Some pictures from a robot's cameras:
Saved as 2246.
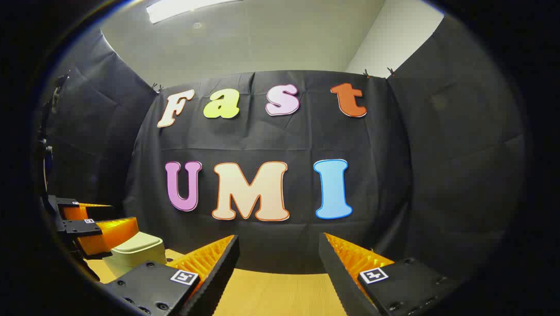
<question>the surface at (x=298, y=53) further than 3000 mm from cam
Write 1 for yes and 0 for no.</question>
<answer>0</answer>
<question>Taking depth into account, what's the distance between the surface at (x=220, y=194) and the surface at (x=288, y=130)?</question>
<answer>They're about 522 mm apart.</answer>
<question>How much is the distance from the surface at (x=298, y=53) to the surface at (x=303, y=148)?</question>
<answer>That's roughly 2277 mm.</answer>
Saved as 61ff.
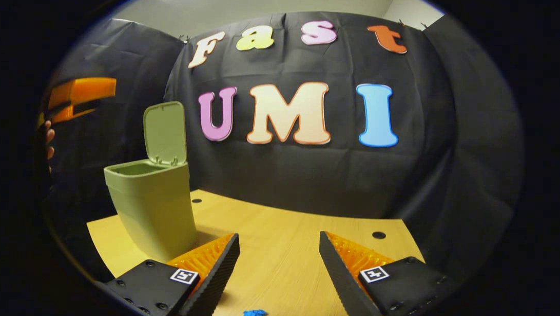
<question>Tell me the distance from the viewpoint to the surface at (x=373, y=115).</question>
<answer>Maybe 595 mm.</answer>
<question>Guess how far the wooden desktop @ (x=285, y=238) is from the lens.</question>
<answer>The camera is 510 mm from the wooden desktop @ (x=285, y=238).</answer>
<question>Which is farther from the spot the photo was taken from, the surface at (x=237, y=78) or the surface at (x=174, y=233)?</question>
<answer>My answer is the surface at (x=237, y=78).</answer>
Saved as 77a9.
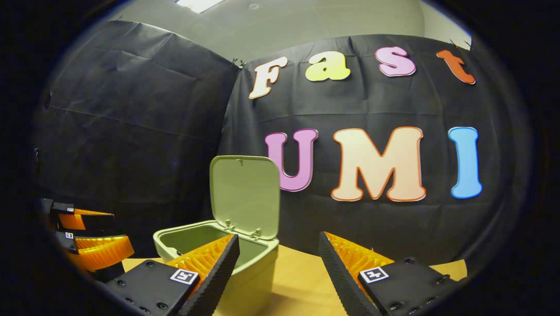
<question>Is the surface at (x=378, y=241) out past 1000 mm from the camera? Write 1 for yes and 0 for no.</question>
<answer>0</answer>
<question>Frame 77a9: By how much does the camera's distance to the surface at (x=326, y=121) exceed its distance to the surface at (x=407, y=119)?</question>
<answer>Depth difference is 211 mm.</answer>
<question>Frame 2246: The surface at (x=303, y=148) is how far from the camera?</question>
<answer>Approximately 817 mm.</answer>
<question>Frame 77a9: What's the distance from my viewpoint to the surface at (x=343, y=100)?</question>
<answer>Around 679 mm.</answer>
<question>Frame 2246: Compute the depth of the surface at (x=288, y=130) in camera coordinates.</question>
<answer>Estimated at 874 mm.</answer>
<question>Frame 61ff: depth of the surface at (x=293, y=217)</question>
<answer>The surface at (x=293, y=217) sits about 680 mm away.</answer>
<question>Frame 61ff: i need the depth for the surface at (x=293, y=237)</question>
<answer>It's about 523 mm away.</answer>
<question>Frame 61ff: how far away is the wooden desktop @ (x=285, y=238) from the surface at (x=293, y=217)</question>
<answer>Straight line: 176 mm.</answer>
